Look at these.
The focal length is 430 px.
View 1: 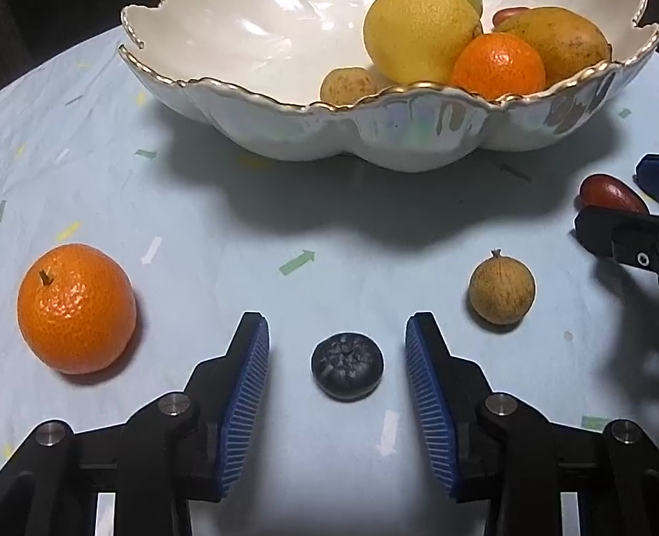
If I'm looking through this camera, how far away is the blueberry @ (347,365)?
12.5 centimeters

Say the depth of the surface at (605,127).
18.0 centimeters

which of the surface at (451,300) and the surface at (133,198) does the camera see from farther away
The surface at (133,198)

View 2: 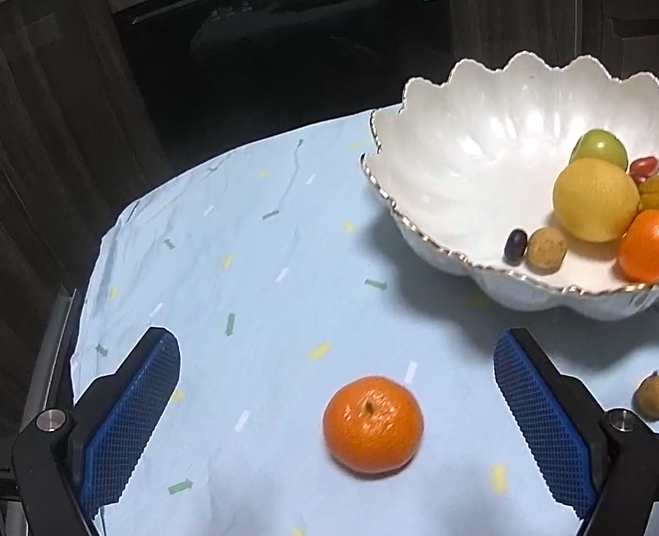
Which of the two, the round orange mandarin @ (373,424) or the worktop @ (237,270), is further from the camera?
The worktop

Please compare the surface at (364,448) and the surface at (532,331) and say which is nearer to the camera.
The surface at (364,448)

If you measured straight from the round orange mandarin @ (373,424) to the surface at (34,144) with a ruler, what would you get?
46.7 centimeters

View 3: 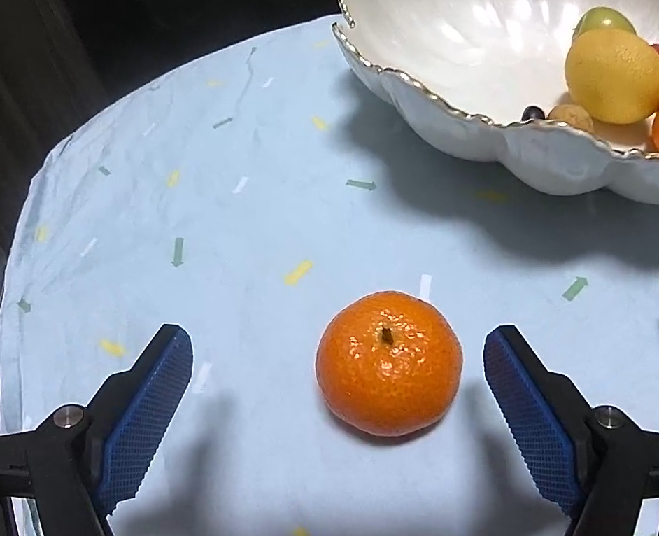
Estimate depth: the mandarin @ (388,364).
11.9 centimeters

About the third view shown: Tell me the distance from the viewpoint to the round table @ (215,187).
23.2 centimeters

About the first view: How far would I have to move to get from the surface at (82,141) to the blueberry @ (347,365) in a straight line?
21.5 centimeters

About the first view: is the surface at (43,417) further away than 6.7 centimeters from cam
Yes

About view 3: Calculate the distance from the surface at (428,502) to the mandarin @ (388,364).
5.1 centimeters

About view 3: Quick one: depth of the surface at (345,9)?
21.4 centimeters

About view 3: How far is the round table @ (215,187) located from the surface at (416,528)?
19.4 centimeters

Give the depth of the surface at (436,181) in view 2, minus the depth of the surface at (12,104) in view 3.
-7.1 centimeters

